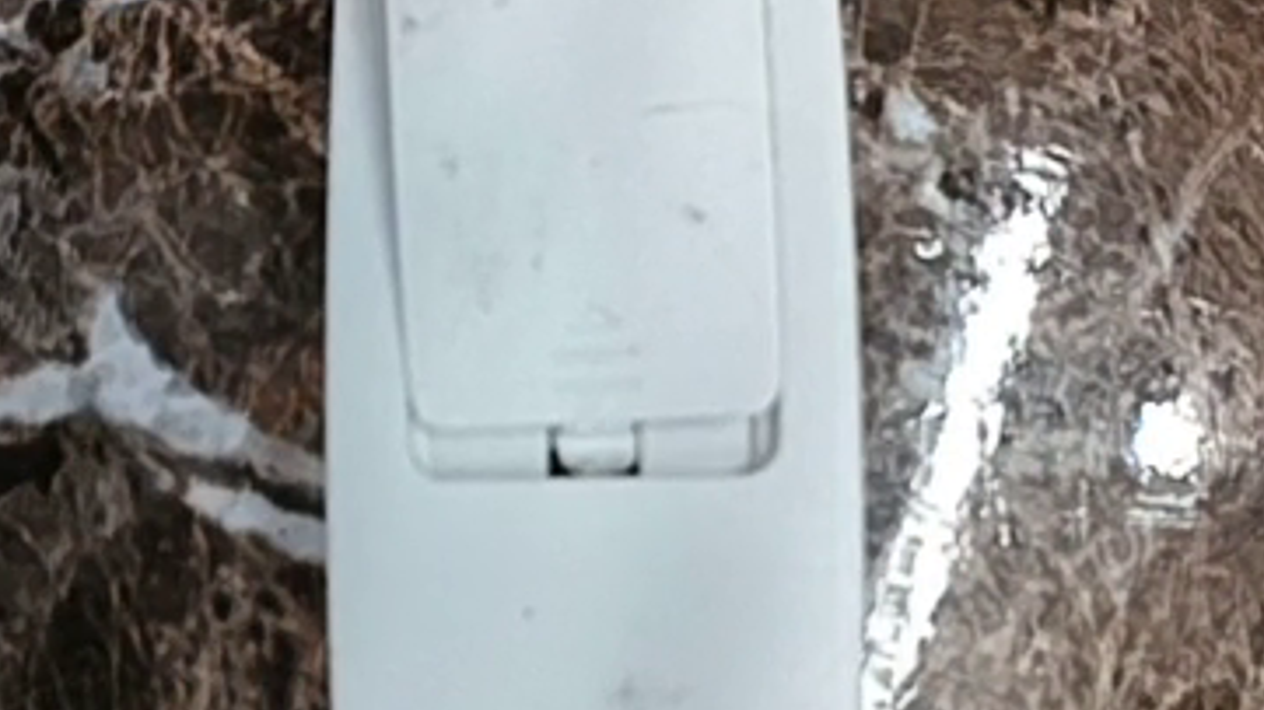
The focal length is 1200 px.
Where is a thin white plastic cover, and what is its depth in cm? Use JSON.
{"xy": [579, 106], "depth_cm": 7.4}
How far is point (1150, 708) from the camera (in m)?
0.100
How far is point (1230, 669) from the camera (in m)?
0.100
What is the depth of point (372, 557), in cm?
7.7
